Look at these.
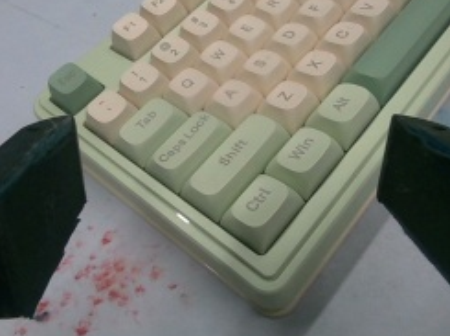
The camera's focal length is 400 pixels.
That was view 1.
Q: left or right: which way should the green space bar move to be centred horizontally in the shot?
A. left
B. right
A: A
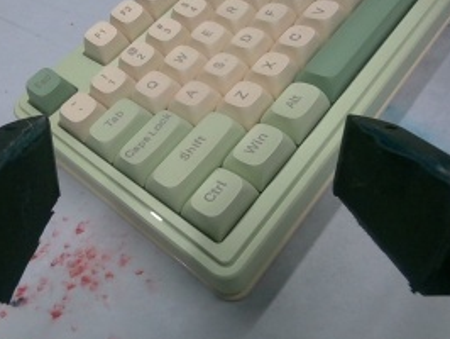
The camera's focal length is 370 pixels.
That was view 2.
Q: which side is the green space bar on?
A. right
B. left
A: A
